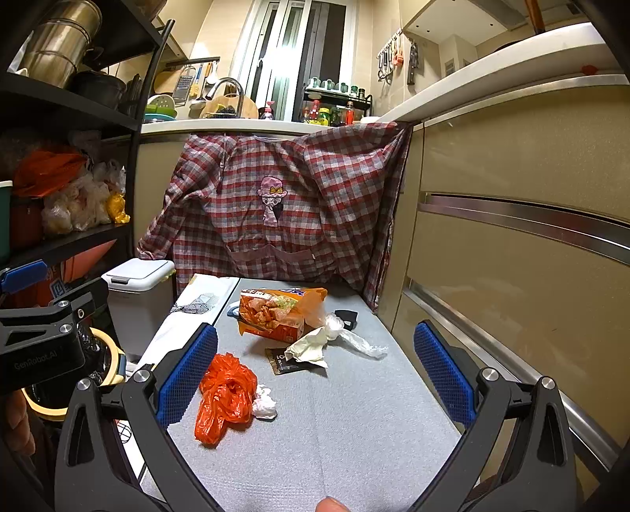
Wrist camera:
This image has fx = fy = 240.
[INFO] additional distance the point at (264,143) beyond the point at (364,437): 18.0 inches
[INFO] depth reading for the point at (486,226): 10.8 inches
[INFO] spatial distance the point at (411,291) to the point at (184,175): 28.9 inches
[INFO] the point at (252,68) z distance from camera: 46.8 inches
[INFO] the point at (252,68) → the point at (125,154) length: 42.2 inches
